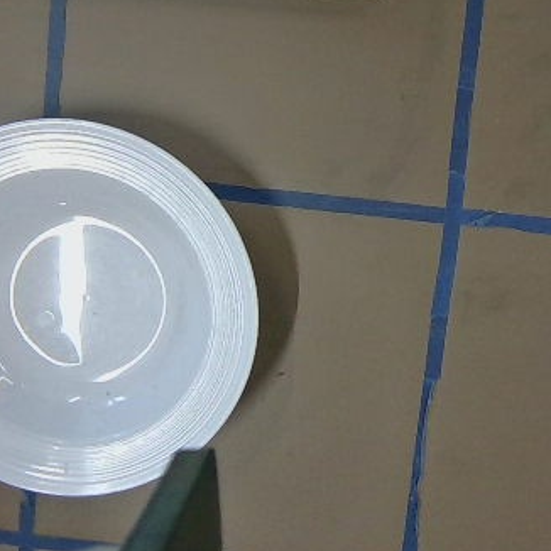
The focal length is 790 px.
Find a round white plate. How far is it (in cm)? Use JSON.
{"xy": [70, 310], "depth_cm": 48.0}
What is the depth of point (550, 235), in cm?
47.2
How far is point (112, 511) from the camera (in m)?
0.501
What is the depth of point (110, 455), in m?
0.469
